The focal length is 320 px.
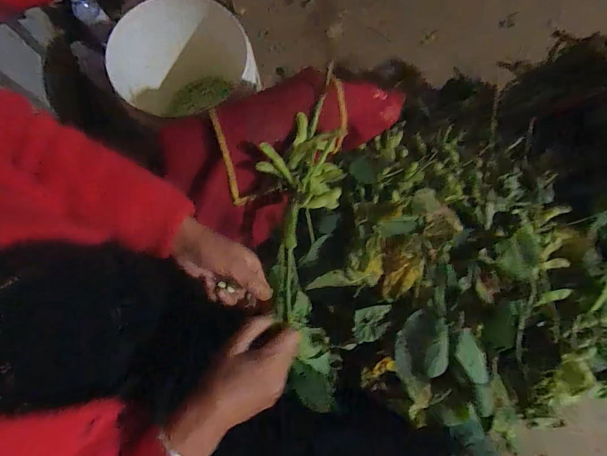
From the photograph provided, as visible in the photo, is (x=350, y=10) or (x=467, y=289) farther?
(x=350, y=10)

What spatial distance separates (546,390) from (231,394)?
385mm

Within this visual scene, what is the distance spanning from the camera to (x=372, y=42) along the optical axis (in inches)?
41.02

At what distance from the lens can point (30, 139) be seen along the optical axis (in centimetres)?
30.8

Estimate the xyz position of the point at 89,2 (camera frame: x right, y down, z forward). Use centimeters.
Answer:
(-51.3, -53.8, 77.3)

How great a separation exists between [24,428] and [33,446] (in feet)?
0.06

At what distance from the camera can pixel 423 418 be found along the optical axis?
38.9 cm

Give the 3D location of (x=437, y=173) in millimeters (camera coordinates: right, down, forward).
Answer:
(188, -77, 454)

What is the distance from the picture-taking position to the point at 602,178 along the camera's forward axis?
1.420ft

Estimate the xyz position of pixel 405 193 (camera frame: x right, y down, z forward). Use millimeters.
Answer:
(139, -47, 443)

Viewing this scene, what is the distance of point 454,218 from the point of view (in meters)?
0.42

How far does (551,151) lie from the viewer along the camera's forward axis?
0.46 metres

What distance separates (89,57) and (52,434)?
2.646 ft

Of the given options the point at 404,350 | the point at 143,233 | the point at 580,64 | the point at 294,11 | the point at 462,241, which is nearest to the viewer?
the point at 143,233

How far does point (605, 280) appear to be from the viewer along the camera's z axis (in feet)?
1.39

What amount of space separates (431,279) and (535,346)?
0.526 feet

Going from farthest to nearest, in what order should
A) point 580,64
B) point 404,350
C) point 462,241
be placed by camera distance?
point 580,64, point 462,241, point 404,350

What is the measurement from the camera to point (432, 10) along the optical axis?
134.3 cm

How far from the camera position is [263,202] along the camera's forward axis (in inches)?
17.63

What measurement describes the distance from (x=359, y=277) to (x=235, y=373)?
18.7cm

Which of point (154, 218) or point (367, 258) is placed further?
point (367, 258)

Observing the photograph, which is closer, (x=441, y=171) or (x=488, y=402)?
(x=488, y=402)

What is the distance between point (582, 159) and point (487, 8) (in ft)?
3.84
